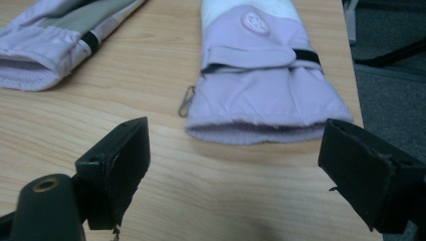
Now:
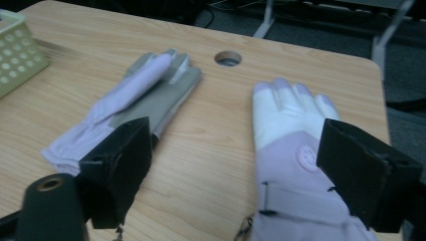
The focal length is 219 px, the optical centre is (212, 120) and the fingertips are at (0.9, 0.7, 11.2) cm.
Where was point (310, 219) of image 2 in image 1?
[256, 66]
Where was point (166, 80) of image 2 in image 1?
out of view
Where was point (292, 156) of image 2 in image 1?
[238, 22]
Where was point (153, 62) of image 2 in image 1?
out of view
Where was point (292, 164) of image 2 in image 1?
[238, 29]
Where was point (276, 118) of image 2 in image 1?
[223, 1]
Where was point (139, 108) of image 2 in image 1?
[75, 12]
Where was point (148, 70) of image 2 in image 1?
out of view
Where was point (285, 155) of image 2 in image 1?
[231, 24]
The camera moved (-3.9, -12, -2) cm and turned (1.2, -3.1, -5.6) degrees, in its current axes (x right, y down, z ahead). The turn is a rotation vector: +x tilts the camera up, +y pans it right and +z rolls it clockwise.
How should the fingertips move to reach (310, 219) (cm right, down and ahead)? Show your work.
Match in image 1: (256, 66)
Lens distortion: small
Corrected for the turn = (256, 66) rotated by (-1.2, 3.1, 5.6) degrees = (273, 75)
Parallax in y = 75 - 219 = -144 px
Pixels from centre = 75 - 120 = -45 px
Depth = (focal length × move down - pixels from centre × move ahead) / parallax = (219 × (-12) - (-45) × (-2)) / (-144) = (-2628 - 90) / (-144) = -2718 / (-144) = 18.9 cm
Right of the camera ≈ 8.6 cm
Down from the camera ≈ 8.6 cm
Offset = (right, down, depth) - fingertips = (8.6, 8.6, 18.9) - (0.9, 0.7, 11.2) = (7.7, 7.9, 7.7) cm
If I closed now, would that point be between the fingertips? no
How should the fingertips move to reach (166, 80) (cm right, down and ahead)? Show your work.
Match in image 1: out of view, so can't triangulate
Estimated depth ≈ 32.3 cm
Right of the camera = (x - centre x) × depth / focal length = (166 - 212) × 32.3 / 219 = -6.8 cm
Down from the camera = (y - centre y) × depth / focal length = (80 - 120) × 32.3 / 219 = -5.9 cm
Offset = (right, down, depth) - fingertips = (-6.8, -5.9, 32.3) - (0.9, 0.7, 11.2) = (-7.7, -6.6, 21.1) cm
If I closed now, would that point be between the fingertips? no
